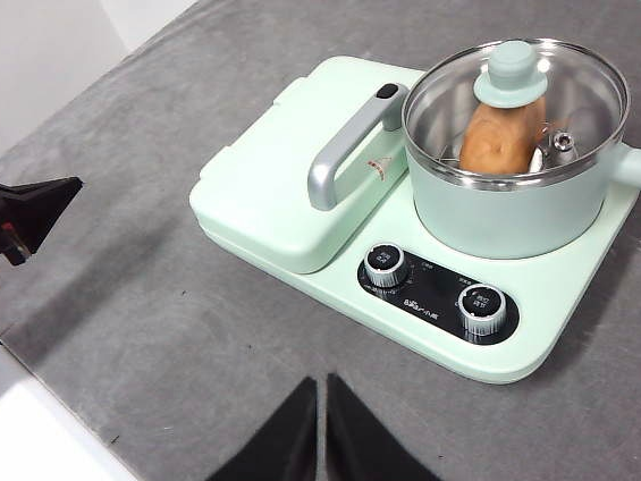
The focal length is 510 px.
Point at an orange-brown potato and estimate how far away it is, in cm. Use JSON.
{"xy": [503, 136], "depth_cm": 37.4}
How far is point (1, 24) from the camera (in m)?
1.254
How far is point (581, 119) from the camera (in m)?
0.379
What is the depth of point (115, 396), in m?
0.488
